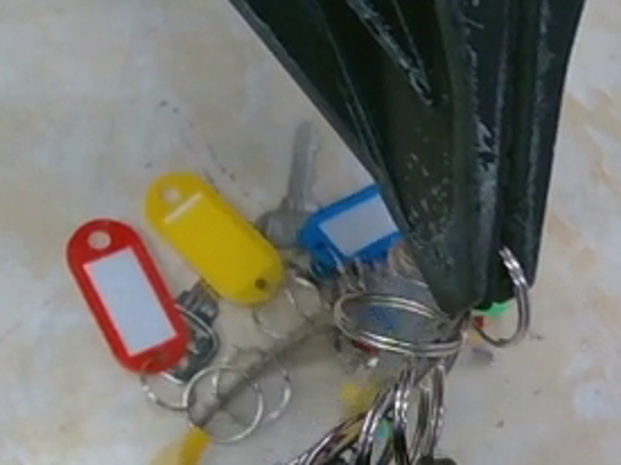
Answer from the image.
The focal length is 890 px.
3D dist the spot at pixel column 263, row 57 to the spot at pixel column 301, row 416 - 119 mm
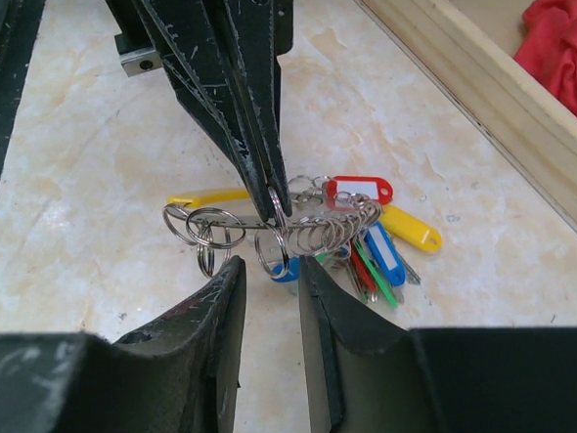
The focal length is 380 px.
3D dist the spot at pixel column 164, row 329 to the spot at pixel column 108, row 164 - 217 mm
